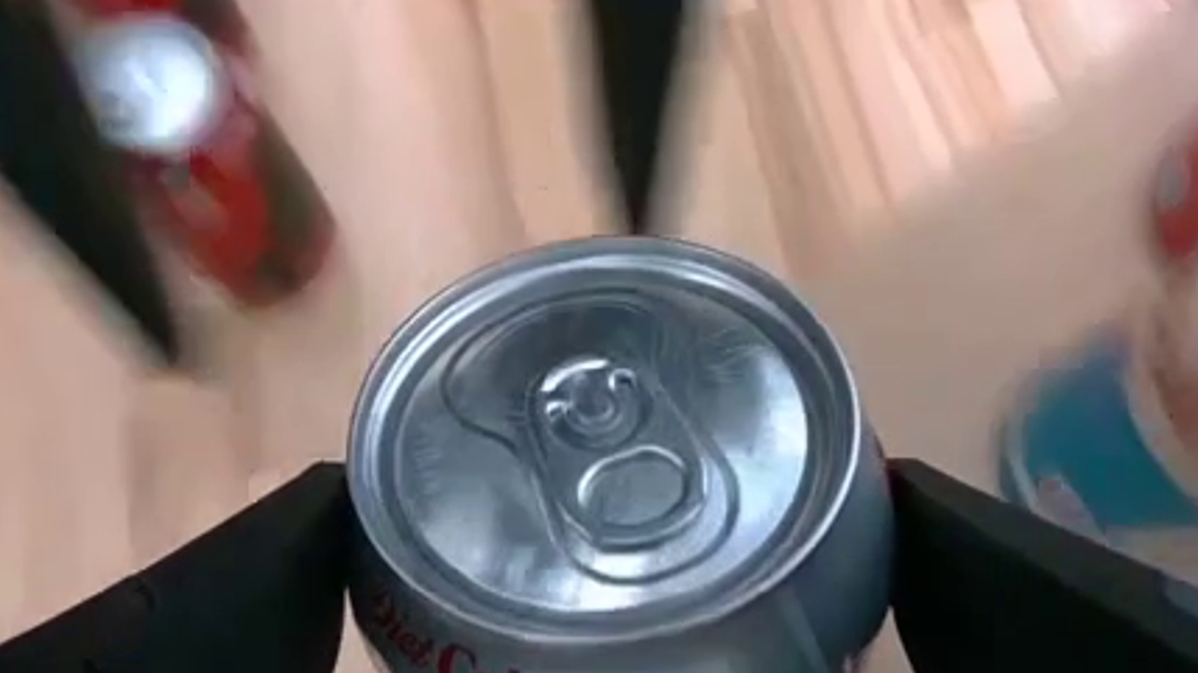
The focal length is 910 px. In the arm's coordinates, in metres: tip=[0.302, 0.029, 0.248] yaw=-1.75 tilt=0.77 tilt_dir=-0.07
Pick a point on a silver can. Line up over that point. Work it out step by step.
Silver can: pixel (618, 504)
Going straight down, the gripper lands at: (626, 495)
Error right in the image ≈ -0.001 m
Error up in the image ≈ -0.006 m
Image right, in the arm's axes = (cos(yaw), sin(yaw)) = (cos(-1.75), sin(-1.75)) = (-0.178, -0.984)
Image up, in the arm's axes = (-sin(yaw), cos(yaw)) = (0.984, -0.178)
Move = error right × image right + error up × image up = -0.001 × (-0.178, -0.984) + (-0.006) × (0.984, -0.178) = (-0.006, 0.002) m
Goal = tip + move = (0.302, 0.029) + (-0.006, 0.002) = (0.296, 0.031) m
Distance to move = √((-0.006)² + 0.002²) = 0.006 m
Lined up to begin with (within 0.02 m)? 0.006 < 0.02, so yes
